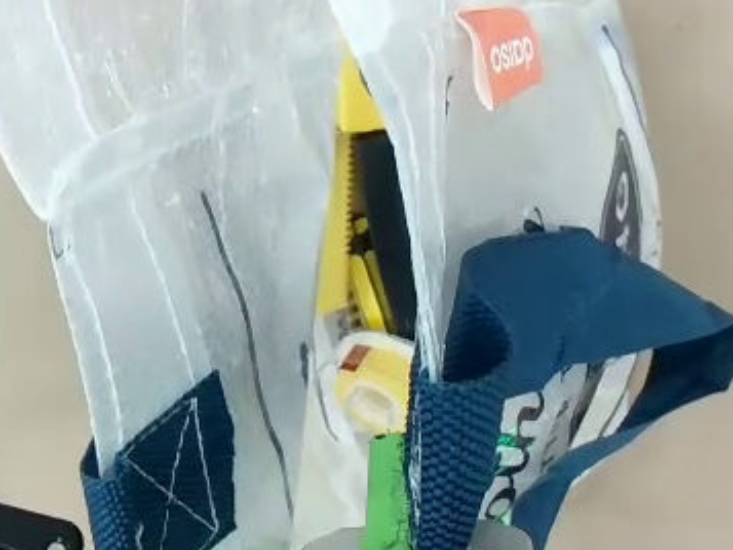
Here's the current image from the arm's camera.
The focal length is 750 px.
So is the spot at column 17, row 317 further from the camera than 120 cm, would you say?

nope

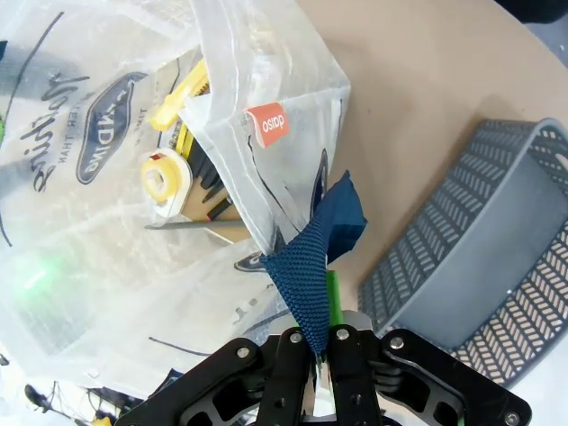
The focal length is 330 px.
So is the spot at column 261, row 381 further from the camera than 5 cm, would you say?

yep

